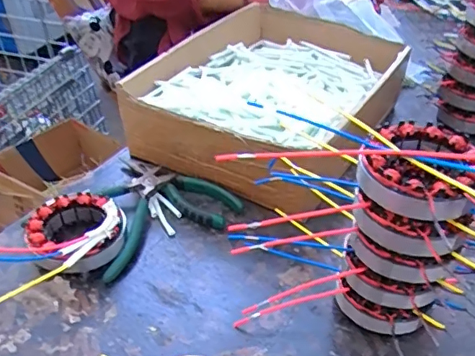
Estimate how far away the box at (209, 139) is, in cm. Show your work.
Endpoints: (129, 149), (409, 48)
Actual span ≈ 37.0 cm
Span in the image = √((409 - 129)² + (149 - 48)²) = 298 px
Focal length ≈ 520 px
Distance = focal length × actual span / span in the image = 520 × 37.0 / 298 = 64.6 cm
